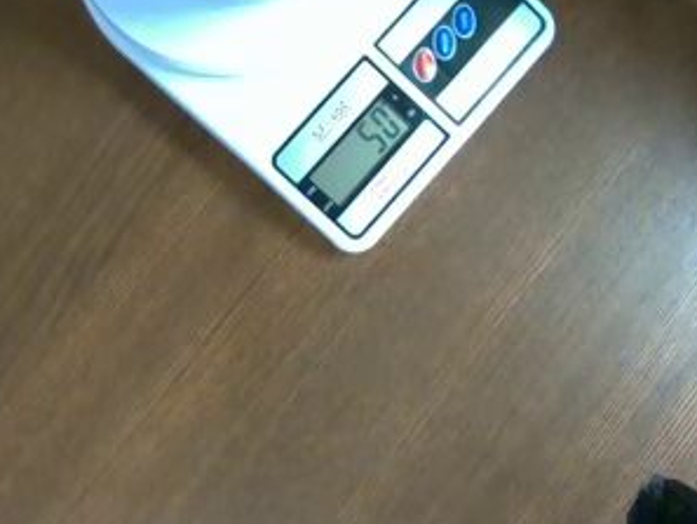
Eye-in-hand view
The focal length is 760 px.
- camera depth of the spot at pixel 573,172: 15.2 in
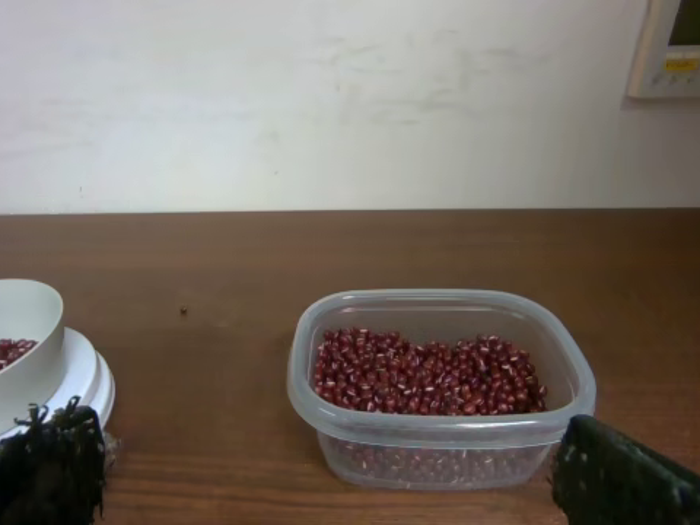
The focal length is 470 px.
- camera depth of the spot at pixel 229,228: 22.9 in
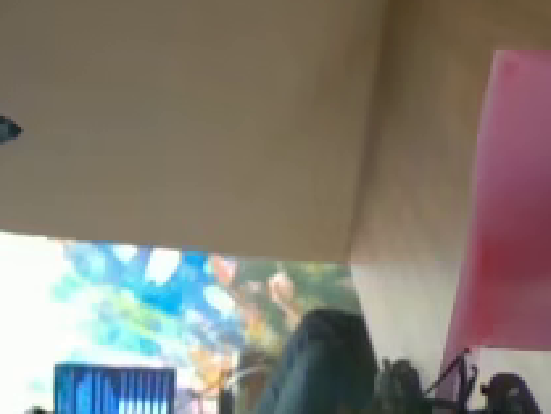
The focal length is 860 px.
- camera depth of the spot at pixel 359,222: 40.7 in
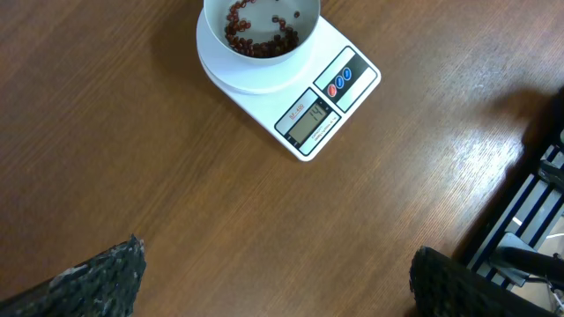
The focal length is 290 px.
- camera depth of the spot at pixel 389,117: 14.8 in
